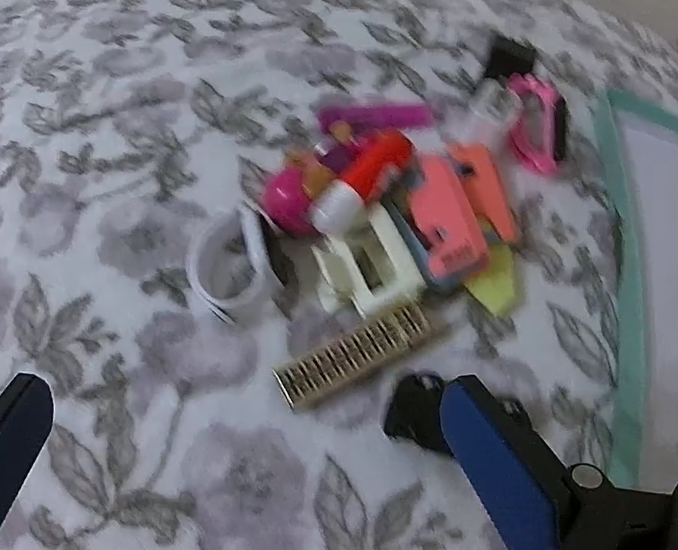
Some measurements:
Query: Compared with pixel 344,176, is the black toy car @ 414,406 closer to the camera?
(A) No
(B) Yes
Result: B
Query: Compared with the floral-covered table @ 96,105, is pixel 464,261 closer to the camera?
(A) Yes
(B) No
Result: A
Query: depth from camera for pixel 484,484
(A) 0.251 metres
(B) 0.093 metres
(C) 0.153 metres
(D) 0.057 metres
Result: B
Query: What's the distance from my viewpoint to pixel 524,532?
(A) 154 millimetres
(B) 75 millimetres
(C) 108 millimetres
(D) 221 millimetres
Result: B
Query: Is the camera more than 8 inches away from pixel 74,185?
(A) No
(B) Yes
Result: B
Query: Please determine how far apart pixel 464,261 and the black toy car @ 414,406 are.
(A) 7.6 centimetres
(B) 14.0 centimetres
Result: A
